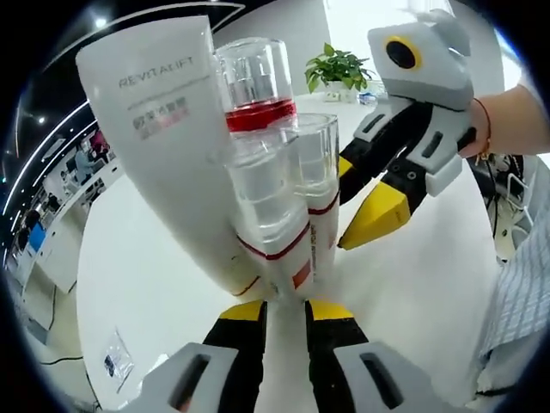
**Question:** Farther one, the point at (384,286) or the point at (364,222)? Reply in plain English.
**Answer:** The point at (384,286) is the farther one.

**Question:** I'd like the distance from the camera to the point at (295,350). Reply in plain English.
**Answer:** Approximately 10.5 cm.

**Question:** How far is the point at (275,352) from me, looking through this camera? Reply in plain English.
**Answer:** Estimated at 10.5 cm.

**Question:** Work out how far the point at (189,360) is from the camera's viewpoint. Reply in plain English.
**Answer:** Roughly 4.5 cm.

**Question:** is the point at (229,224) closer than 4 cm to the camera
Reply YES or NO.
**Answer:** NO

